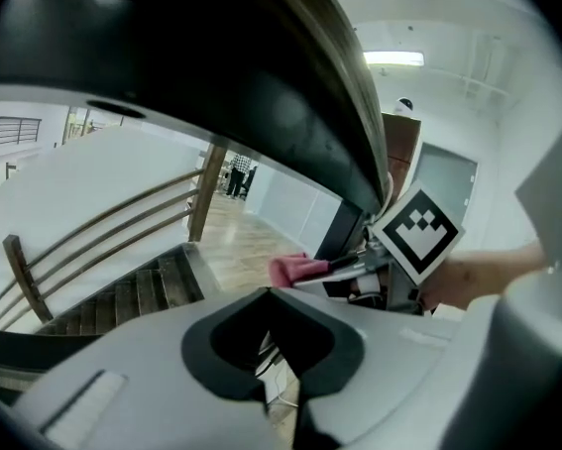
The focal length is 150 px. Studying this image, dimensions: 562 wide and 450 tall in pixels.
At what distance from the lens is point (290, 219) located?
2.877 m

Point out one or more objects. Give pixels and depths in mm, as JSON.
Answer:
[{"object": "rail", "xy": [131, 219], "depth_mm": 925}, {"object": "cloth", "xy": [295, 268], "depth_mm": 191}]

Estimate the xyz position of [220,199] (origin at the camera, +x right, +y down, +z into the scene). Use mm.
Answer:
(-1469, -613, 3423)

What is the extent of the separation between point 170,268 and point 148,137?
1143mm

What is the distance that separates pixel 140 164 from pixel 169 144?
0.967 ft

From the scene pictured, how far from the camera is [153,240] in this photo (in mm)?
1134

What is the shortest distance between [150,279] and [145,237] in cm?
39.3

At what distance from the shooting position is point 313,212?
260.6cm

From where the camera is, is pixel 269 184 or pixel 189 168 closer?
pixel 189 168

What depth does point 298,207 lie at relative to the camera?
278.7cm

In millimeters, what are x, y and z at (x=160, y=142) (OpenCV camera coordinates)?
(-963, -664, 878)

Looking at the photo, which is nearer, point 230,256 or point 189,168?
point 189,168

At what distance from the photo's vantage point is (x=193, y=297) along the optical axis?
100.3cm

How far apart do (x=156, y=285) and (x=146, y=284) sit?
0.298ft

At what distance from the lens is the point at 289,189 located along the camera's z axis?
9.556 ft

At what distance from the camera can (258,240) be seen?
216.8 centimetres

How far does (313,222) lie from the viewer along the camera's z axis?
2.604 meters

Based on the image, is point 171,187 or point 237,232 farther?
point 237,232
